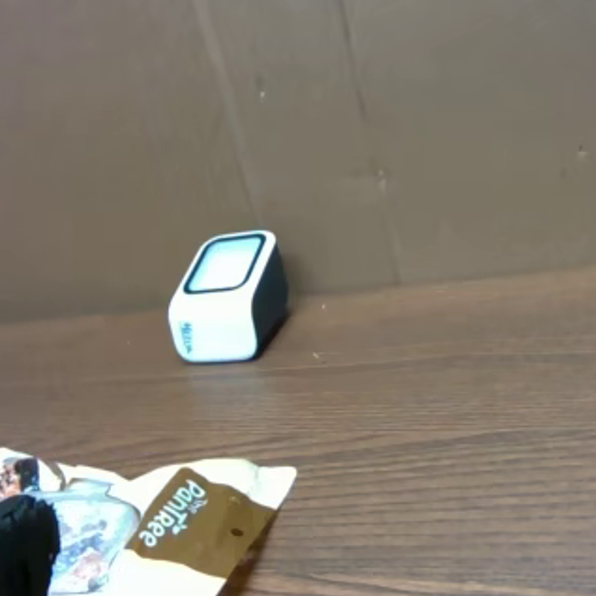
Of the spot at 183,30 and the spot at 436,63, the spot at 436,63 is lower.
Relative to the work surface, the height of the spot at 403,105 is 182 millimeters.
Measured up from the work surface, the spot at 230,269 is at 73 millimeters.
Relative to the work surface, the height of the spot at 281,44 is 259 millimeters.
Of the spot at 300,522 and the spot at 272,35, the spot at 300,522 is lower.
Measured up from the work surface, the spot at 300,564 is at 0 millimeters.
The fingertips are 187 millimeters off the work surface.
